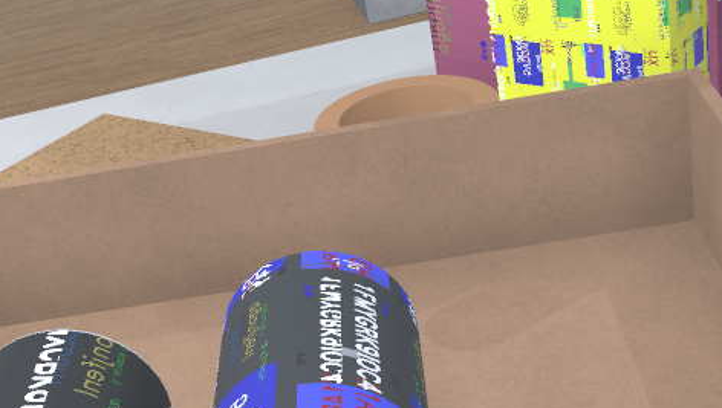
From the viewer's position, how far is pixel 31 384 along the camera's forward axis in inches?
16.03

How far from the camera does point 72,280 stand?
583 millimetres

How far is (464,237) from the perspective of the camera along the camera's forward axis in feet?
1.90

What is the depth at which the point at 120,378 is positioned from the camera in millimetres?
424

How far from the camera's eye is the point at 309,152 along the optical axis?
0.56 meters

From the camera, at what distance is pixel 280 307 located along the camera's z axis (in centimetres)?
42.5

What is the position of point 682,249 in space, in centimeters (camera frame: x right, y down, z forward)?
(14.3, 2.0, 55.6)

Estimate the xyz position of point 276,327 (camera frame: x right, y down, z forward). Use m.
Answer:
(-0.029, 0.042, 0.415)

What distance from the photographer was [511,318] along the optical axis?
52.9 centimetres

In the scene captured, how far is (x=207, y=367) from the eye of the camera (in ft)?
1.75

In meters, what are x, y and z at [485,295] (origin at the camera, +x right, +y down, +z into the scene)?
(0.055, 0.041, 0.549)

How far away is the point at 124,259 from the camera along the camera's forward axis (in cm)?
57.9
